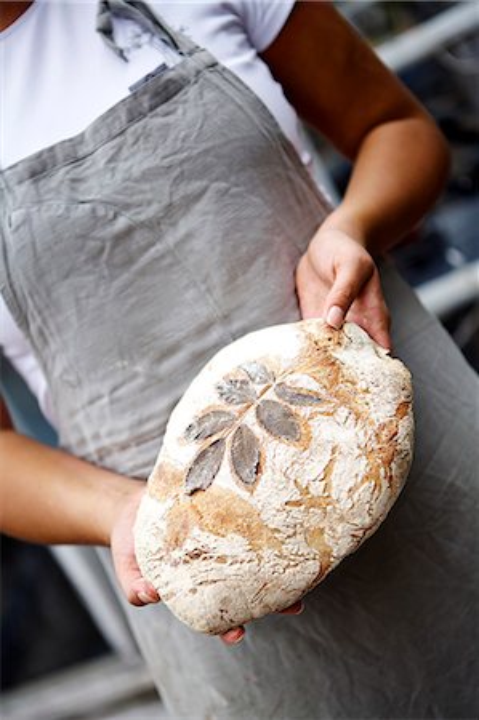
[request] What's the z-distance of the crusty bread at pixel x=273, y=471 from the camera? Answer in metres.
[reply] About 1.15 m.
[request] From this vantage point, how far off is the point at x=146, y=306? Answer in metres.
[reply] About 1.27 m.
[request] How far does the point at x=159, y=45 lie from the point of view of this shot? Answer in metres.
[reply] About 1.27 m.
[request] What's the length of the vector from the crusty bread at pixel x=273, y=471 to the point at x=215, y=479? Answer in metres.
[reply] About 0.05 m.
[request] In the actual world, the point at x=146, y=306 is how far from the point at x=159, y=45? Answer in metres.
[reply] About 0.22 m.
[request] Camera-to-point at x=215, y=479 range? Answer in metres.
[reply] About 1.17 m.
[request] Quick one: depth of the point at x=109, y=124? Answer in metres.
[reply] About 1.25 m.
